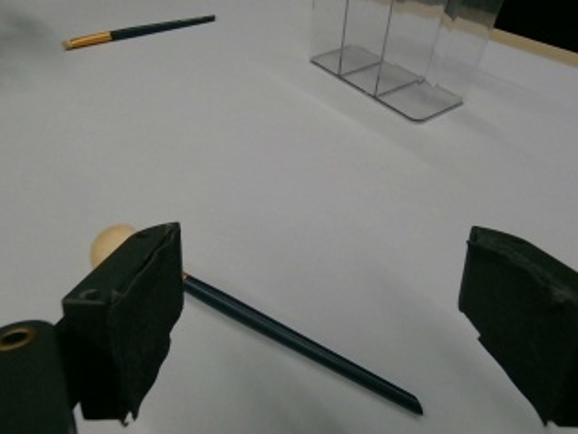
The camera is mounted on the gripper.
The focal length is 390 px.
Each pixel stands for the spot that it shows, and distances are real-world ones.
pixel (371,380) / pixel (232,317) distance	6.3 centimetres
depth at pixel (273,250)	20.0 centimetres
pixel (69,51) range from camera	37.2 centimetres
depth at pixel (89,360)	6.5 centimetres
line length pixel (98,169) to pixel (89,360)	20.9 centimetres
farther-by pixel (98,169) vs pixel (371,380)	9.7 centimetres
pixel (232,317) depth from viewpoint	17.2 centimetres
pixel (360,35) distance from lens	28.7 centimetres
